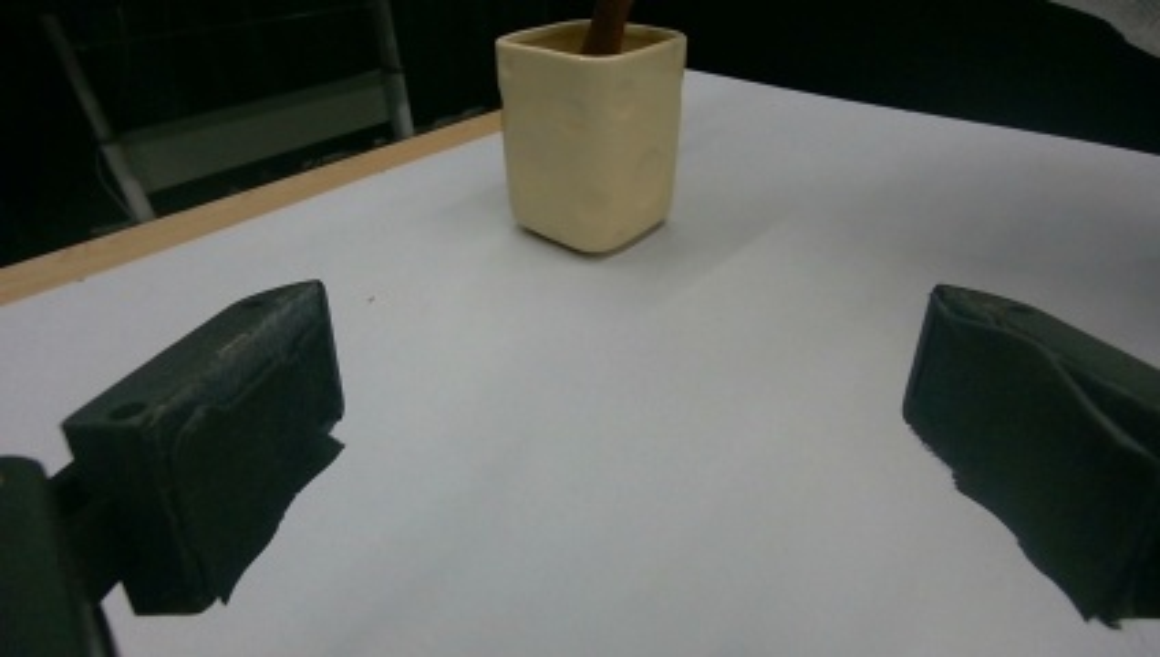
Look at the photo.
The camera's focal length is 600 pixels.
Before I do anything, I need to know how wide the cup at x=589, y=105 is. I need it in cm. Just the number.
9.7
What's the camera's distance to the cup at x=589, y=105? I need it in cm. Just the number.
29.0
